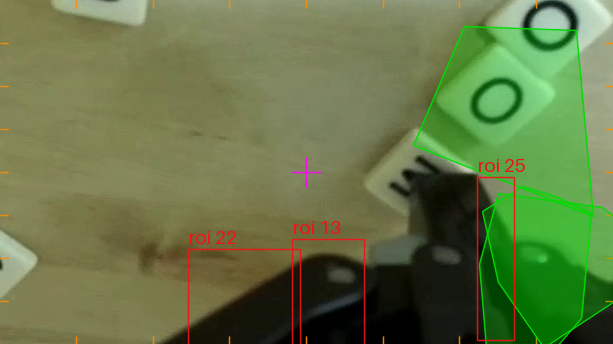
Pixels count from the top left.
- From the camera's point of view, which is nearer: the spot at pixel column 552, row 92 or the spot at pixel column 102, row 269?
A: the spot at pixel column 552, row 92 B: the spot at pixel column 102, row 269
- A: the spot at pixel column 552, row 92
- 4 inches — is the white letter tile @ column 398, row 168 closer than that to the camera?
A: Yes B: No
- B: No
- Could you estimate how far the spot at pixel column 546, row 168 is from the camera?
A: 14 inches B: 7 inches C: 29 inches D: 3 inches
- B: 7 inches
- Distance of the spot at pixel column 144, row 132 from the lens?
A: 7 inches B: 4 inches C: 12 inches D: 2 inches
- A: 7 inches
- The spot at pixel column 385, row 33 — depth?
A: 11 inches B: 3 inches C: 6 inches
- C: 6 inches
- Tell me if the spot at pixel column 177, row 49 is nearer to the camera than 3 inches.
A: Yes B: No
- B: No
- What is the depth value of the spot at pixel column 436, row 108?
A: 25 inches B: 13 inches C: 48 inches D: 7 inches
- D: 7 inches
